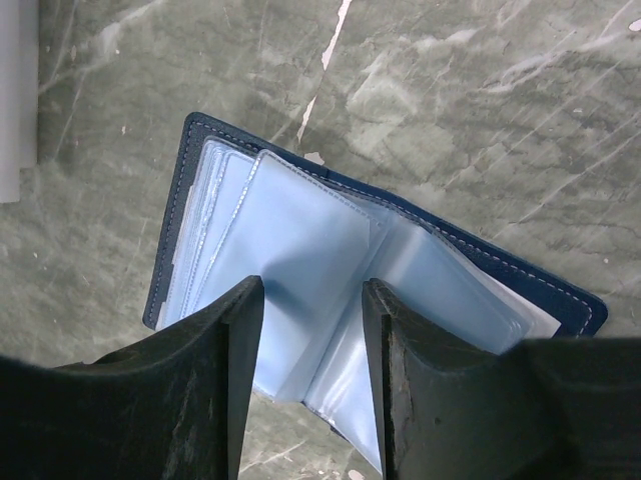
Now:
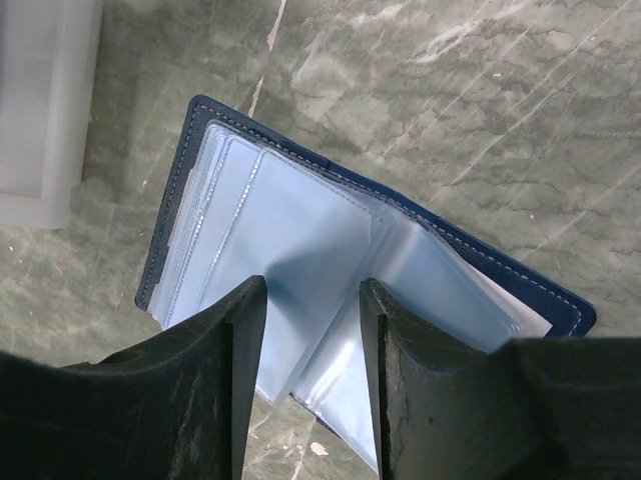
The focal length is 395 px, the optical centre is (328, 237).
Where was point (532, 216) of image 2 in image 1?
[606, 260]
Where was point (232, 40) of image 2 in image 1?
[283, 57]
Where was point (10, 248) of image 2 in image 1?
[34, 254]
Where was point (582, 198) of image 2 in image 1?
out of view
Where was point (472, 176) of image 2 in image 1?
[542, 215]
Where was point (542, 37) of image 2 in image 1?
[632, 73]
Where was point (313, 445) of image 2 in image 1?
[351, 472]
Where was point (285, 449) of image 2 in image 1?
[321, 474]
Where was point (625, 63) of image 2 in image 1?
out of view
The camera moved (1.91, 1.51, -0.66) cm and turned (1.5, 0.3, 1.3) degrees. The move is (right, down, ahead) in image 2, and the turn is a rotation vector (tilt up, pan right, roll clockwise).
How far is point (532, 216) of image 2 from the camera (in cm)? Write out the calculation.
Match in image 1: (606, 260)
Lens distortion: small
With the camera's turn undone = (606, 260) rotated by (-1.5, -0.3, -1.3) degrees = (604, 264)
Disparity in x = 604 - 532 = 72 px
Pixels from centre = 604 - 328 = 276 px
Depth = (focal length × move right - pixels from centre × move ahead) / disparity = (395 × 1.91 - 276 × (-0.66)) / 72 = (754.45 - (-182.16)) / 72 = 936.61 / 72 = 13.0 cm
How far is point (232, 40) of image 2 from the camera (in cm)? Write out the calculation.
Match in image 1: (283, 57)
Lens distortion: small
With the camera's turn undone = (283, 57) rotated by (-1.5, -0.3, -1.3) degrees = (278, 70)
Disparity in x = 278 - 232 = 46 px
Pixels from centre = 278 - 328 = -50 px
Depth = (focal length × move right - pixels from centre × move ahead) / disparity = (395 × 1.91 - (-50) × (-0.66)) / 46 = (754.45 - 33) / 46 = 721.45 / 46 = 15.7 cm
